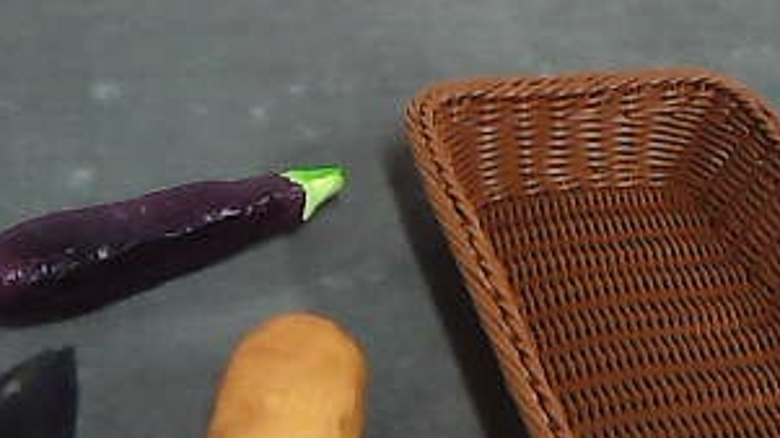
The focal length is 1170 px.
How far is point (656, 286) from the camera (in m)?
0.58
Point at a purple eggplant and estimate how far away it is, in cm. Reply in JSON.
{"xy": [68, 263], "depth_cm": 48.5}
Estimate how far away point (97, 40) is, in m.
0.67
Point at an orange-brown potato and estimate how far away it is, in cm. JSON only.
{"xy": [286, 426], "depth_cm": 41.2}
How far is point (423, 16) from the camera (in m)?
0.75
